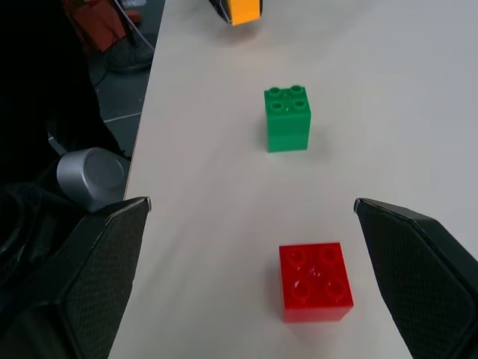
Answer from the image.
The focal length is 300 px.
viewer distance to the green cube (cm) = 19.9
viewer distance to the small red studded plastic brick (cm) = 13.2
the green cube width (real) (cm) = 2.8
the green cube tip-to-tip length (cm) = 4.4
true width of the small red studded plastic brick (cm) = 2.9
